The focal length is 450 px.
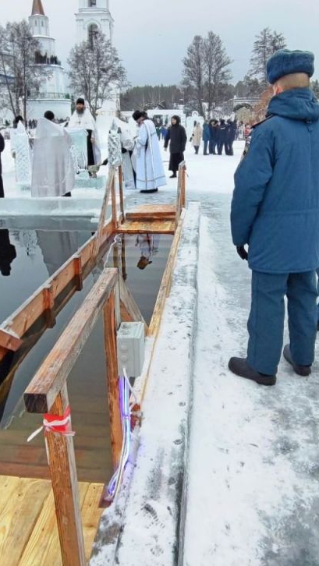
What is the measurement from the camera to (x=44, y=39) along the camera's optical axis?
63.9m

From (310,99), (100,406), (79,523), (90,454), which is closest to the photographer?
(79,523)

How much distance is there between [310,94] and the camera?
2263mm

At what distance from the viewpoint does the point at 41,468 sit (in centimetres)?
274

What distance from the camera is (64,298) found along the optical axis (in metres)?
5.54

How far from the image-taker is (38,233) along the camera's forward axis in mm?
8606

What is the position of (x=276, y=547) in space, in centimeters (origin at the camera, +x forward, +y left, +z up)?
(173, -43, -98)

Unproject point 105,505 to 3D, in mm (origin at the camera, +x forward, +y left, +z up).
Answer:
(2075, 244, -995)

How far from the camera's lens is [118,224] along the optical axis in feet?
26.3

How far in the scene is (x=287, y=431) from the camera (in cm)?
234

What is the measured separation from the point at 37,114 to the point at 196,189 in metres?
50.2

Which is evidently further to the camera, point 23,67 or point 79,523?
point 23,67

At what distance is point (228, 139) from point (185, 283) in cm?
1786

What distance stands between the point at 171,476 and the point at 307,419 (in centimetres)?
95

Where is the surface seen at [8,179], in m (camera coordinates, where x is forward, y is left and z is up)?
(13.47, 4.60, 3.17)

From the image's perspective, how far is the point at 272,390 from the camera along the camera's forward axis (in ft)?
8.74

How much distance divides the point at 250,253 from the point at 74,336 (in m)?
1.41

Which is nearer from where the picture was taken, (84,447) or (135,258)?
(84,447)

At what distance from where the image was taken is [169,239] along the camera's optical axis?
311 inches

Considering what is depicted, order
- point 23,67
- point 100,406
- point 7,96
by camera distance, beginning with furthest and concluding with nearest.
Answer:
point 7,96
point 23,67
point 100,406

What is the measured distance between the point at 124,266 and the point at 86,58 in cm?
4408

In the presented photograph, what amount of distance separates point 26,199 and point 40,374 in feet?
27.7

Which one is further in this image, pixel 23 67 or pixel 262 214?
pixel 23 67
